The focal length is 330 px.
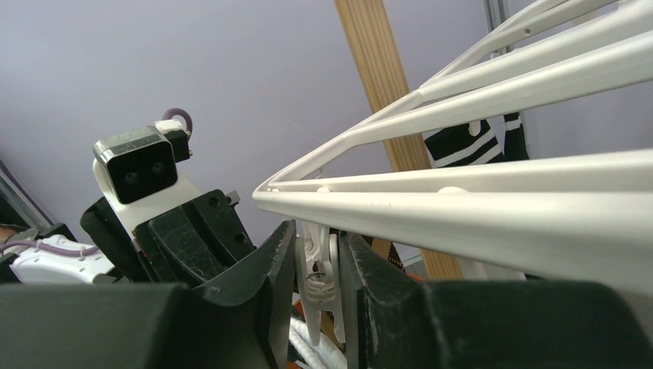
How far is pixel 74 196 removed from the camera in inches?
27.81

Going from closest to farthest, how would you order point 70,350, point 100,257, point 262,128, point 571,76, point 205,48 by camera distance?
point 70,350 → point 571,76 → point 100,257 → point 205,48 → point 262,128

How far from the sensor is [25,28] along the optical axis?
22.91 inches

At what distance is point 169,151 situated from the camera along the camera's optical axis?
225 mm

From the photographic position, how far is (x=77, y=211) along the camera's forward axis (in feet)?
2.37

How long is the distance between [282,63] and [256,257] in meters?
0.61

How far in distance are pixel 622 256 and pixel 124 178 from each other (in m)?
0.24

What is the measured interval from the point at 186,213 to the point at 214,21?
0.51m

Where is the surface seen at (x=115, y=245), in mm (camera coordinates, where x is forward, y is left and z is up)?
(282, 176, -49)

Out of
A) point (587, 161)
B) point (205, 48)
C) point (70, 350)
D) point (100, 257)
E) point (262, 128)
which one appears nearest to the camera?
point (70, 350)

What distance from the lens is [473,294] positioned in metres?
0.03

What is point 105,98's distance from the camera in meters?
0.64

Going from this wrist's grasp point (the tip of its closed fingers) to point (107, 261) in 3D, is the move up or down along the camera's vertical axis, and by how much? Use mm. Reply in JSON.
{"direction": "down", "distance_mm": 63}

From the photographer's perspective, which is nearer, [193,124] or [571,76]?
[571,76]

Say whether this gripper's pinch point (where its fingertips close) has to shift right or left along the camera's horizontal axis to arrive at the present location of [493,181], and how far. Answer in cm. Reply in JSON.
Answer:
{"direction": "right", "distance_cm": 5.0}

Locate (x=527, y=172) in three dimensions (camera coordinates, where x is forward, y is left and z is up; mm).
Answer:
(82, -51, 4)

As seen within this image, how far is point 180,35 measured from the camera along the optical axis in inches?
24.10

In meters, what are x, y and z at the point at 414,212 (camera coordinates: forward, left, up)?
(0.093, -0.026, -0.007)

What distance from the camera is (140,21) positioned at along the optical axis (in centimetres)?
59.6

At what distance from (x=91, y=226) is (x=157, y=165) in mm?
106

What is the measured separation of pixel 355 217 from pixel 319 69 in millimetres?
595

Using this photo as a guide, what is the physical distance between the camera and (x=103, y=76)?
24.57 inches

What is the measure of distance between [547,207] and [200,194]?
0.751 feet

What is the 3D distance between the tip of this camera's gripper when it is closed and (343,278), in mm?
33

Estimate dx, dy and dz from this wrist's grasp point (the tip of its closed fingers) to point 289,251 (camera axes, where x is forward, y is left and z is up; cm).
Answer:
(-3.2, 0.8, -0.4)

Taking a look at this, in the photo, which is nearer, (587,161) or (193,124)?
(587,161)

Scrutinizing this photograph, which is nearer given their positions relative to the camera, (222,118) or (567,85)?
(567,85)
